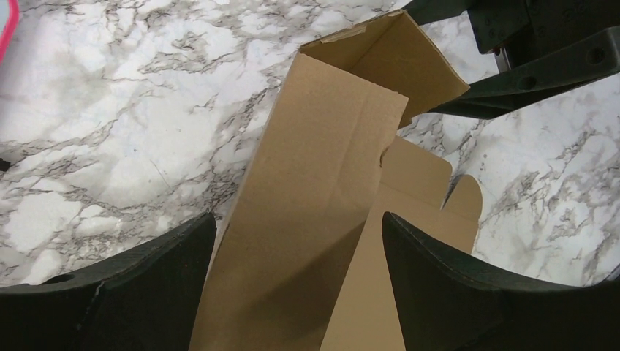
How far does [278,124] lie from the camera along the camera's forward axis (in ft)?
0.483

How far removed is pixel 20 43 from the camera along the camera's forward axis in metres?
0.273

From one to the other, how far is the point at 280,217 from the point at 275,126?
4.2cm

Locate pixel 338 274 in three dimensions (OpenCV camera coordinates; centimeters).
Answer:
(1.2, 4.5, 15.1)

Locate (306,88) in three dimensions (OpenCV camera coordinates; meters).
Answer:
(-0.003, -0.043, 0.150)

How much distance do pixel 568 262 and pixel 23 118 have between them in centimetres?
68.3

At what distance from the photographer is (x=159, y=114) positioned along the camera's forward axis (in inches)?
11.99

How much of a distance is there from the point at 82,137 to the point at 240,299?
0.244 metres

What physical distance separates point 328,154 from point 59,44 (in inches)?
11.47

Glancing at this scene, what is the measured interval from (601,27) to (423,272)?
0.181 meters

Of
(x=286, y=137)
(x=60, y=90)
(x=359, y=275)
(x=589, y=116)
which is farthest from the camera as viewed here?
(x=589, y=116)

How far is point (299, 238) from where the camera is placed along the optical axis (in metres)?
0.147

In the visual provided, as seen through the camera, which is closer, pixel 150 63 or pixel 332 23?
pixel 150 63

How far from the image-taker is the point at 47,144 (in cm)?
27.5

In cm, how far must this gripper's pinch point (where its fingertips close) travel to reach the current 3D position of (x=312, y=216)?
0.7

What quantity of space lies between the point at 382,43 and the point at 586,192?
0.489m

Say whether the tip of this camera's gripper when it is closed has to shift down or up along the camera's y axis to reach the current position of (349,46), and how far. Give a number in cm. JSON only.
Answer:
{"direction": "up", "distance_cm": 9.5}

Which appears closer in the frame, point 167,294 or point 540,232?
point 167,294

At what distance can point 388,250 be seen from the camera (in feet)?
0.453

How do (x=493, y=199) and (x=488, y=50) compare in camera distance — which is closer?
(x=488, y=50)

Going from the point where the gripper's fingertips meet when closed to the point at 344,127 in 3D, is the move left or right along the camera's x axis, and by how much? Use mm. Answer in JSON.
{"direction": "right", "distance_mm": 22}

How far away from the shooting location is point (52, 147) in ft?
0.907

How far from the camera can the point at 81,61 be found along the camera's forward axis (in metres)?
0.286

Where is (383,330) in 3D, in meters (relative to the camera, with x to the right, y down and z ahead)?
(0.081, 0.175, 0.363)

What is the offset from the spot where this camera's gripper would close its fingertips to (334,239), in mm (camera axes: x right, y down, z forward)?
(17, 10, 1)

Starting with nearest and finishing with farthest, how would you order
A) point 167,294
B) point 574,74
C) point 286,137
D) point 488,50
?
point 167,294
point 286,137
point 574,74
point 488,50

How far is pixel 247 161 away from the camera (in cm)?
32.9
